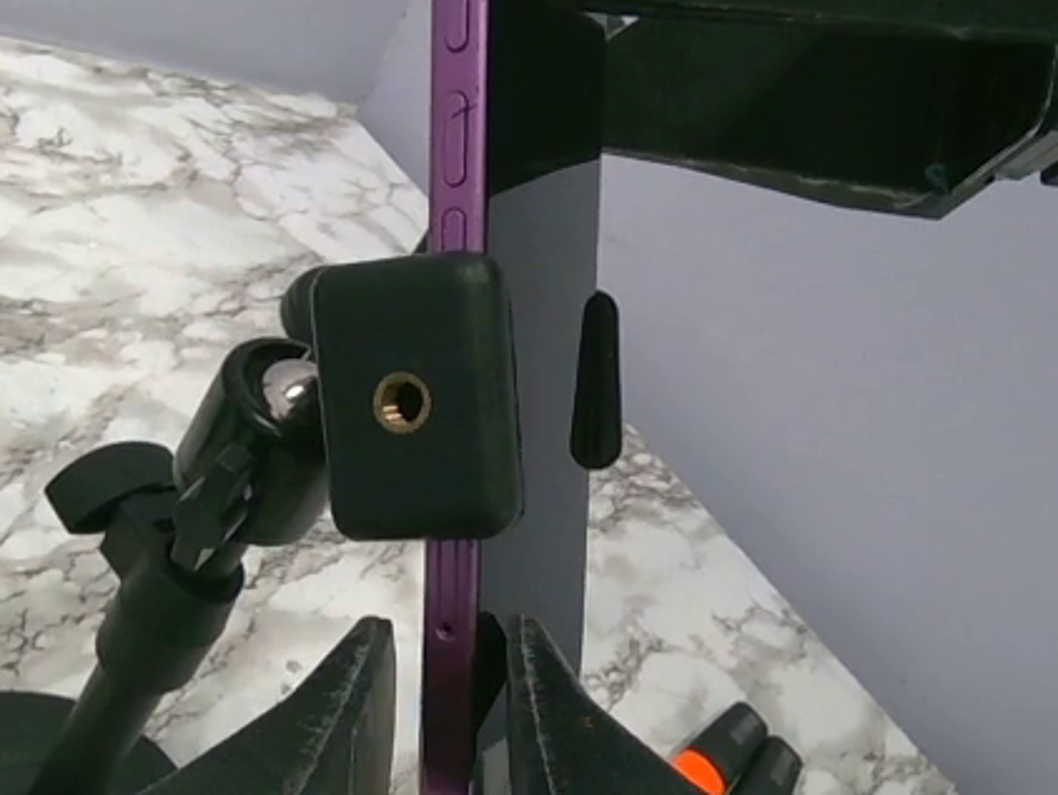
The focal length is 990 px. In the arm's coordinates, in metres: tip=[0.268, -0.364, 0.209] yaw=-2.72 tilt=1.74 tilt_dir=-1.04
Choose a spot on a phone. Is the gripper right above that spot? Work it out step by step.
Phone: pixel (517, 63)
Going straight down, the gripper lands at: (450, 640)
Gap right in the image ≈ -0.031 m, after correcting for the viewing angle (in raw pixels, the point is right of the landing spot)
Gap up in the image ≈ 0.035 m
Image right, in the arm's axes = (cos(yaw), sin(yaw)) = (cos(-2.72), sin(-2.72)) = (-0.912, -0.409)
Image up, in the arm's axes = (-sin(yaw), cos(yaw)) = (0.409, -0.912)
Move = gap right × image right + gap up × image up = -0.031 × (-0.912, -0.409) + 0.035 × (0.409, -0.912) = (0.043, -0.019) m
Goal = tip + move = (0.268, -0.364) + (0.043, -0.019) = (0.311, -0.383) m
Distance to move = √(0.043² + (-0.019)²) = 0.047 m
Lined up (within 0.02 m)? 0.047 ≥ 0.02, so no
